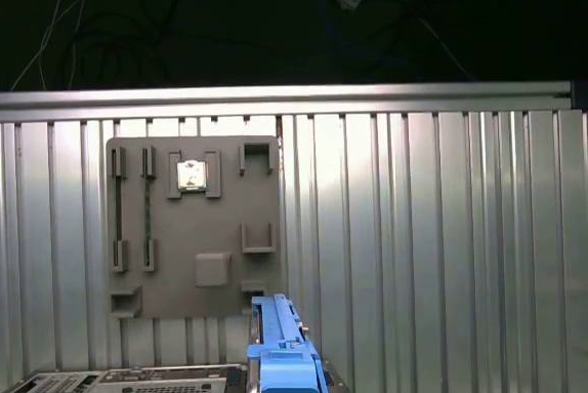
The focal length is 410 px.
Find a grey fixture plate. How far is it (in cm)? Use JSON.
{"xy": [195, 226], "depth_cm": 48.4}
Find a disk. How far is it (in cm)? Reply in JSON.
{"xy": [286, 370], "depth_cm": 12.1}
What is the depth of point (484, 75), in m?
1.351
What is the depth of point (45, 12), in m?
1.291
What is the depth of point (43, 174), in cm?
48.6
